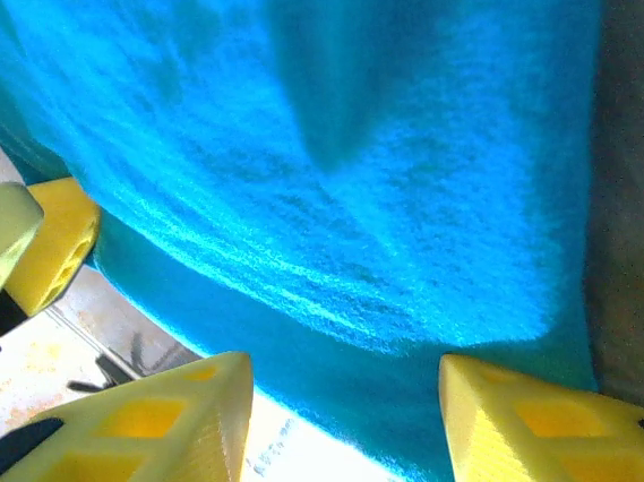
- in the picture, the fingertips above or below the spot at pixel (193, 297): below
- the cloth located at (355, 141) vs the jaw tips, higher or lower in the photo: higher
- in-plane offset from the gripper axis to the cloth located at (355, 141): 0.1 cm right, 4.9 cm up
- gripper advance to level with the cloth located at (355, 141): 0.6 cm
